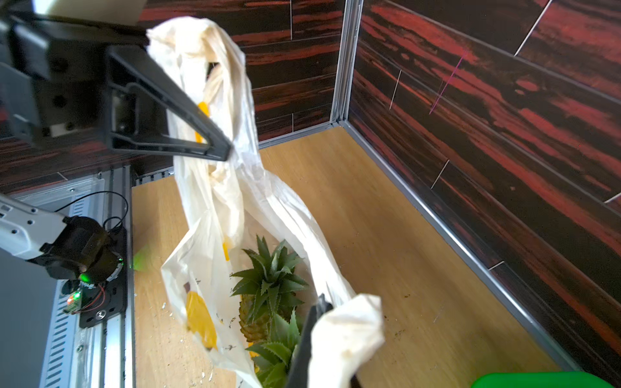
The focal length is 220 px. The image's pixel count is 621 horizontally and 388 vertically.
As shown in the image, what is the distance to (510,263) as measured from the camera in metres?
0.484

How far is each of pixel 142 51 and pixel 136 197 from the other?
61.0 cm

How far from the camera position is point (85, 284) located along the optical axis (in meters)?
0.442

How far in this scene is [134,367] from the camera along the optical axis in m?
0.384

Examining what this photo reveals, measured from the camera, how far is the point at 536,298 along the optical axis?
46.1 centimetres

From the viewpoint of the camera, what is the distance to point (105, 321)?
0.423m

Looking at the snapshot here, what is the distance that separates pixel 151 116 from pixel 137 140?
0.72 inches

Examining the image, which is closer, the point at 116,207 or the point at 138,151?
the point at 138,151

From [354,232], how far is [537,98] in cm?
41.2

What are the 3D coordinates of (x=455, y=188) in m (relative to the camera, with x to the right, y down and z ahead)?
(0.352, -0.009, 0.543)

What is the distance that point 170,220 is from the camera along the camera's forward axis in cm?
56.1

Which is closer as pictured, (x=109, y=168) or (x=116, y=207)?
(x=116, y=207)

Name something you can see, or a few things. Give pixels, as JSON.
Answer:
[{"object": "pineapple", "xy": [256, 319]}]

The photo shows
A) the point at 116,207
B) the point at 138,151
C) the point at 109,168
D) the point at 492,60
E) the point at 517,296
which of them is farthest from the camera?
the point at 109,168

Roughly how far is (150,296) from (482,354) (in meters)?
0.678

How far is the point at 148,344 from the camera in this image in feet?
1.327

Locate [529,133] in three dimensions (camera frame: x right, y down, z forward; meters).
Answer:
(0.372, -0.096, 0.374)

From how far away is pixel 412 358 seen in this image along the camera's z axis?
412mm
